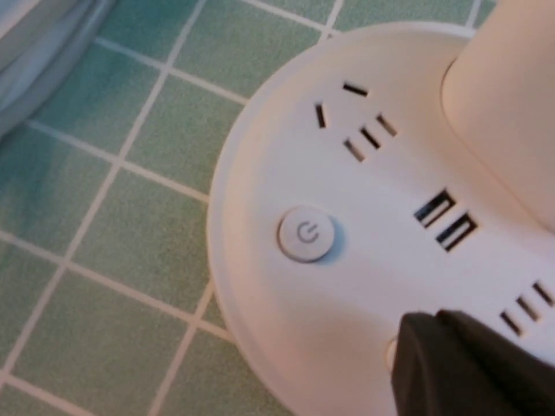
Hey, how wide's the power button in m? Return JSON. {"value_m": 0.015}
